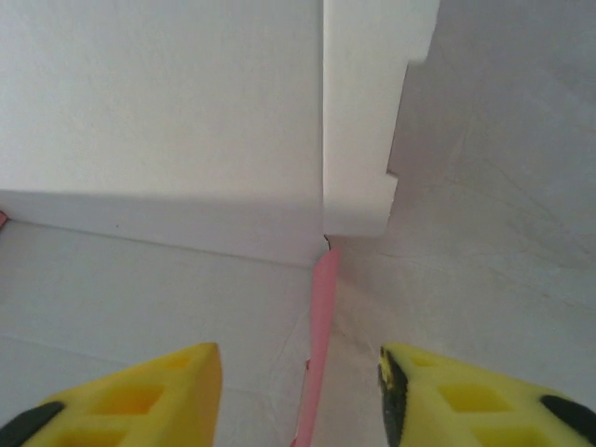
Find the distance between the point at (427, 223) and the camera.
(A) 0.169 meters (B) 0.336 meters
A
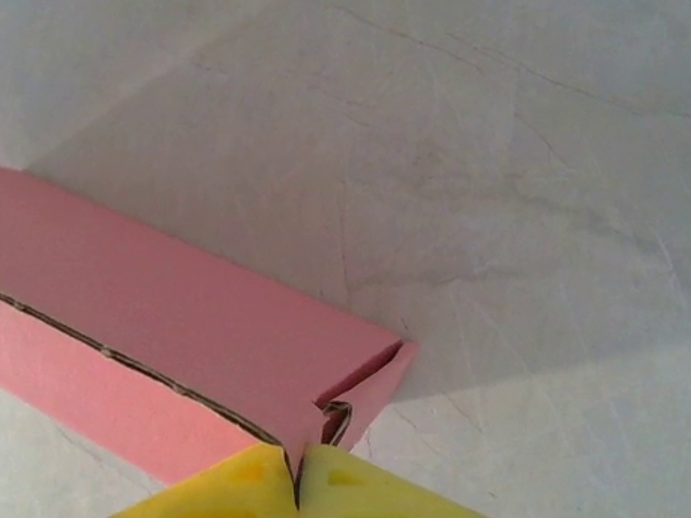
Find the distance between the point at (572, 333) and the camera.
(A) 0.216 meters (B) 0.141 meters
A
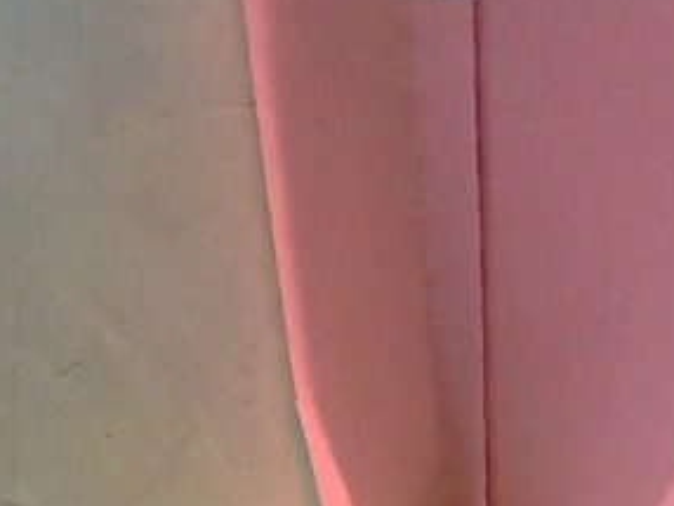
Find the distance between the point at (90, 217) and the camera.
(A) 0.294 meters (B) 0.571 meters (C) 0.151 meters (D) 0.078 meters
D
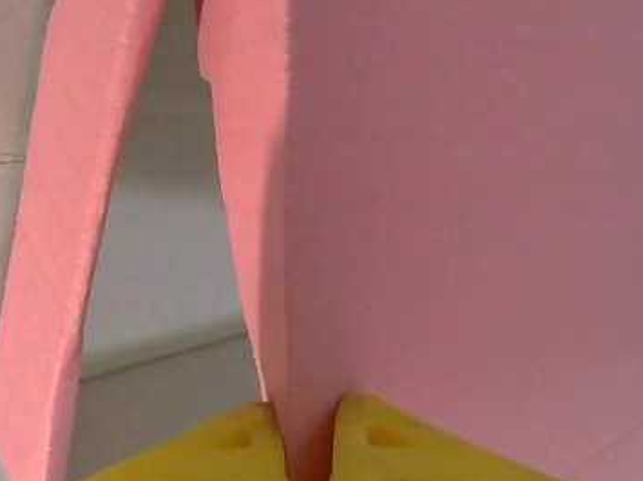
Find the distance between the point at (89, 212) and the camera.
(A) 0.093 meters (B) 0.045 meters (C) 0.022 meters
A
